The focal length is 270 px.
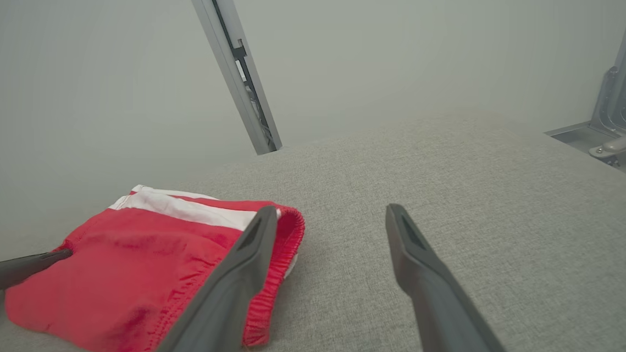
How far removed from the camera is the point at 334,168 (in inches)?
12.19

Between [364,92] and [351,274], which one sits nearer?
[351,274]

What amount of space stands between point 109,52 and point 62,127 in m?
0.211

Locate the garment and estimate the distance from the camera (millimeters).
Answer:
(140, 266), 211 millimeters

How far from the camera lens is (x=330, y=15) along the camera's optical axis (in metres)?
0.579

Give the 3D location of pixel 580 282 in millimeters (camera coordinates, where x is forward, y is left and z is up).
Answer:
(139, -154, -61)

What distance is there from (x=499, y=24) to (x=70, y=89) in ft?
3.153

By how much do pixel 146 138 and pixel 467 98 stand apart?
80.4cm

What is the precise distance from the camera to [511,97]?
2.285 ft

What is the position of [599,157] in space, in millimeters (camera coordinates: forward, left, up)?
(628, -732, 48)

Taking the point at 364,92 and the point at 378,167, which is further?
the point at 364,92

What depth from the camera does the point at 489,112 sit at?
0.362 meters

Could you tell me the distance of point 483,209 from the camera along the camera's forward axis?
0.669 ft

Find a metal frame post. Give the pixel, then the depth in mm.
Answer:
(234, 62), 610 mm

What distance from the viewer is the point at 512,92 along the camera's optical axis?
0.689 metres

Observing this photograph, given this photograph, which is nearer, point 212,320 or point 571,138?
point 212,320

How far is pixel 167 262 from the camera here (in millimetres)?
206

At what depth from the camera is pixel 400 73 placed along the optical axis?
64.6 centimetres

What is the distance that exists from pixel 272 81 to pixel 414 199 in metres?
0.503
